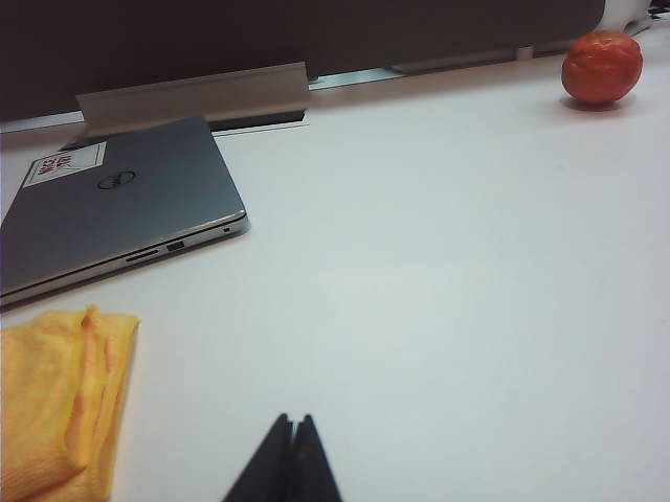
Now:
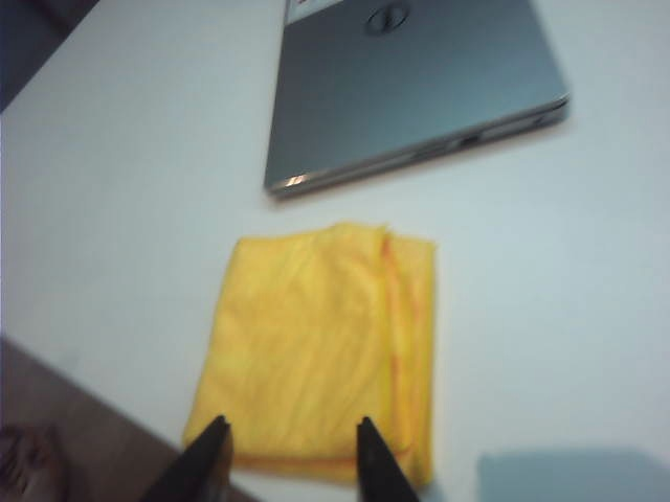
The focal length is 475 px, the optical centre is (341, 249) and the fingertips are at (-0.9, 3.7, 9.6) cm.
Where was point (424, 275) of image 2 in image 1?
[122, 336]
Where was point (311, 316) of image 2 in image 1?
out of view
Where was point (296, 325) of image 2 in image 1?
out of view
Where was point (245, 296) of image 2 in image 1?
out of view
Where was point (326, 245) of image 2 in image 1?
[26, 329]
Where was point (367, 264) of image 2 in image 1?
[65, 334]
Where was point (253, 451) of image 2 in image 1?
out of view
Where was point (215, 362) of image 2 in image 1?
out of view
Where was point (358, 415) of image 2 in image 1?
[32, 450]
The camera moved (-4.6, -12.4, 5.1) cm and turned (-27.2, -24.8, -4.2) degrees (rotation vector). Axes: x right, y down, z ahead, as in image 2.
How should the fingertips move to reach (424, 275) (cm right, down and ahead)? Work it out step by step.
Match in image 1: (122, 336)
Lens distortion: small
Without the rotation = (122, 336) rotated by (27.2, 24.8, 4.2) degrees = (344, 96)
Shift in y = 96 - 275 = -179 px
Pixels from centre = 96 - 249 = -153 px
Depth = (focal length * move down - pixels from centre * move ahead) / shift = (475 * (-12.4) - (-153) * 5.1) / (-179) = (-5890 - (-780.3)) / (-179) = -5109.7 / (-179) = 28.5 cm
Right of the camera = (x - centre x) * depth / focal length = (424 - 341) * 28.5 / 475 = 5.0 cm
Down from the camera = (y - centre y) * depth / focal length = (275 - 249) * 28.5 / 475 = 1.6 cm
Offset = (right, down, depth) - fingertips = (5.0, 1.6, 28.5) - (-0.9, 3.7, 9.6) = (5.9, -2.1, 18.9) cm
If I closed now, would that point be between the fingertips? no
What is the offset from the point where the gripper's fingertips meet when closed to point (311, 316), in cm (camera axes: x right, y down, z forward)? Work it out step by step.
Match in image 1: out of view, so can't triangulate
Estimated depth ≈ 30.2 cm
Right of the camera = (x - centre x) * depth / focal length = (311 - 341) * 30.2 / 475 = -1.9 cm
Down from the camera = (y - centre y) * depth / focal length = (316 - 249) * 30.2 / 475 = 4.3 cm
Offset = (right, down, depth) - fingertips = (-1.9, 4.3, 30.2) - (-0.9, 3.7, 9.6) = (-1.0, 0.6, 20.6) cm
If I closed now, would that point be between the fingertips? no
